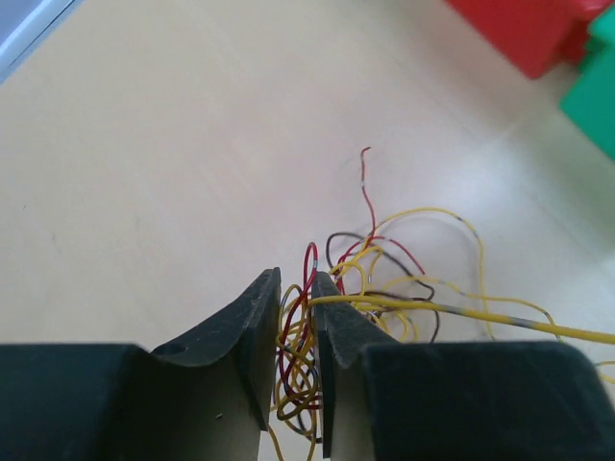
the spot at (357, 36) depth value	25 cm
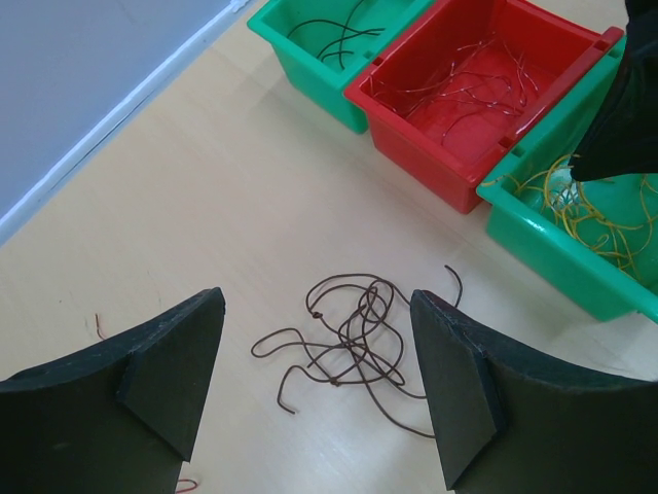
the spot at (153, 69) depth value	46 cm
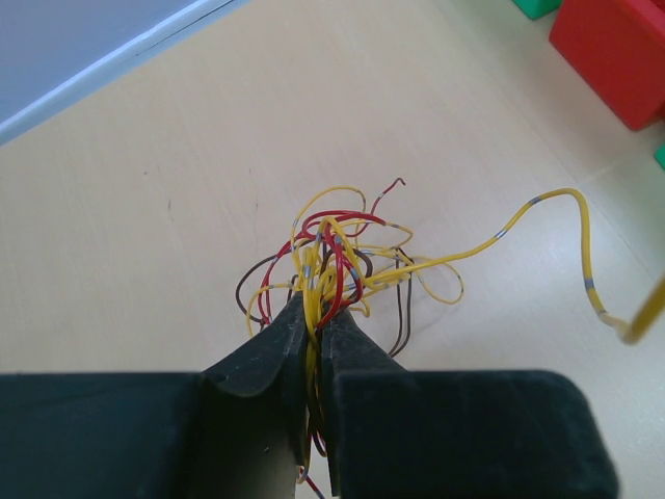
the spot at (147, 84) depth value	38 cm
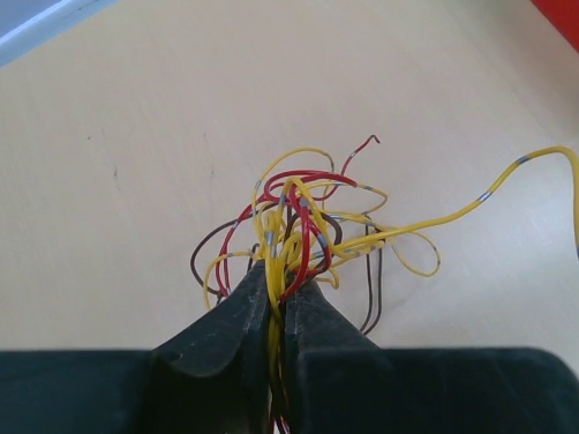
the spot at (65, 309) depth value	33 cm
